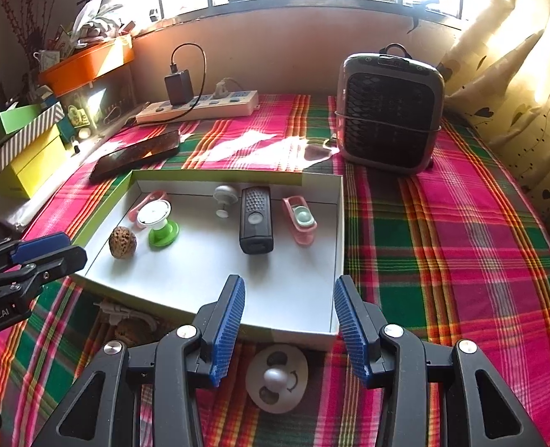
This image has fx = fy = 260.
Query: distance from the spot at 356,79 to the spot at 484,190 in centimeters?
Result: About 21.7 centimeters
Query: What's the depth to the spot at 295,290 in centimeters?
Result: About 18.7 centimeters
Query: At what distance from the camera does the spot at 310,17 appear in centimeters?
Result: About 39.3 centimeters
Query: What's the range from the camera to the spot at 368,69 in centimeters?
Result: About 20.9 centimeters
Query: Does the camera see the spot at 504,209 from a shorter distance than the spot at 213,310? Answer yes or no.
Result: No
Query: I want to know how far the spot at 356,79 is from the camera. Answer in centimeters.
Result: About 22.0 centimeters
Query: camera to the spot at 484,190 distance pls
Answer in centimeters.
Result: About 24.8 centimeters
